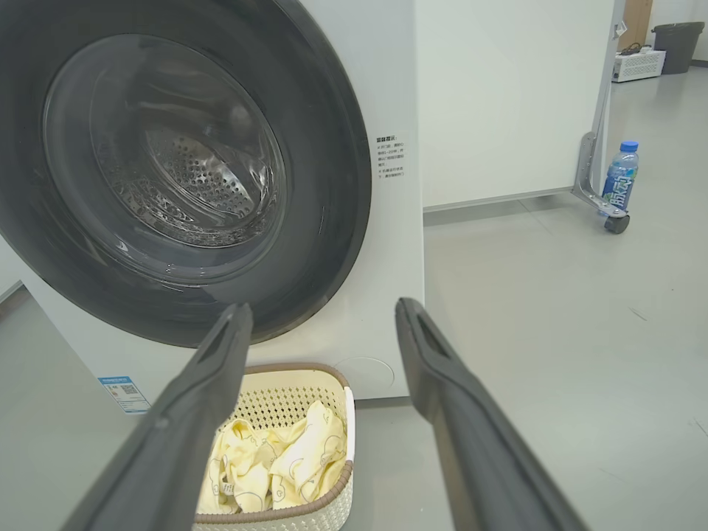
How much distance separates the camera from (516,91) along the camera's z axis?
0.98 meters

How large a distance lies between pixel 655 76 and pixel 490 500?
11.433ft

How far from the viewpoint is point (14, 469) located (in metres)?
0.62

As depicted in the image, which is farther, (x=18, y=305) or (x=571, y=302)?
(x=18, y=305)

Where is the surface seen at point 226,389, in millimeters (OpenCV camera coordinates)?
(-30, 30, 85)

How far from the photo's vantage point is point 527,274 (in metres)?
0.92

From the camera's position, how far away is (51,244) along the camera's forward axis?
43.1cm

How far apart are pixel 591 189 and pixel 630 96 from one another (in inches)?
60.01

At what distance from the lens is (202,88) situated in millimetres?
383

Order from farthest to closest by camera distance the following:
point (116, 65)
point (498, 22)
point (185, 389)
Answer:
point (498, 22) > point (116, 65) > point (185, 389)

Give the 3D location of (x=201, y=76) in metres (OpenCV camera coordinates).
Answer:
(-0.160, -0.199, 0.368)

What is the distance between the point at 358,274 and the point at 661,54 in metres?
3.27

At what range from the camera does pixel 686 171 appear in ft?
4.12

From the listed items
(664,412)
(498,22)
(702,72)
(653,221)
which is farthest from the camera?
(702,72)

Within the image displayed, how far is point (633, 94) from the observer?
2.14 meters

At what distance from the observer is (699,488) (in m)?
0.49

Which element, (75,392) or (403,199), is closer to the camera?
(403,199)

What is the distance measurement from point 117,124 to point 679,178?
1557 mm

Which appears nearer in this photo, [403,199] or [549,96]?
[403,199]

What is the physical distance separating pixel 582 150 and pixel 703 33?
259.7 cm

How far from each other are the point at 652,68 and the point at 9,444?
3745 mm

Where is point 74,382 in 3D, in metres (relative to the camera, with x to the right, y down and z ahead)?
(-0.646, 0.272, 0.786)

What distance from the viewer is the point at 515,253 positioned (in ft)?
3.25
